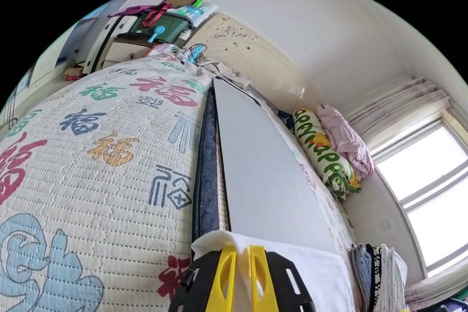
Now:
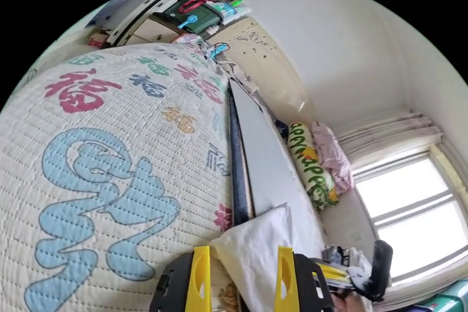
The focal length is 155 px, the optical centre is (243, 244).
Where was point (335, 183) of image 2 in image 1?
[354, 168]
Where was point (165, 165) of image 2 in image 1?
[84, 228]
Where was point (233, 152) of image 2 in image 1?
[200, 165]
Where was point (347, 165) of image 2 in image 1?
[363, 146]
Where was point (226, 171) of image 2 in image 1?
[184, 199]
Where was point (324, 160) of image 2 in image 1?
[338, 145]
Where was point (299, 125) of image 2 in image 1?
[303, 111]
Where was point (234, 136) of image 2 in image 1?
[205, 142]
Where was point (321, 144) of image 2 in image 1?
[331, 128]
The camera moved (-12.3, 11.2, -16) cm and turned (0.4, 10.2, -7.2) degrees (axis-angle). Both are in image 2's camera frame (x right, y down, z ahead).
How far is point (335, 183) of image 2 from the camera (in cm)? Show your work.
Same point in image 1: (354, 168)
Lens distortion: too large to triangulate
Depth by eye ≈ 229.3 cm
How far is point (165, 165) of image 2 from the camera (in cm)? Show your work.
Same point in image 1: (84, 228)
Lens distortion: too large to triangulate
Depth by eye ≈ 28.6 cm
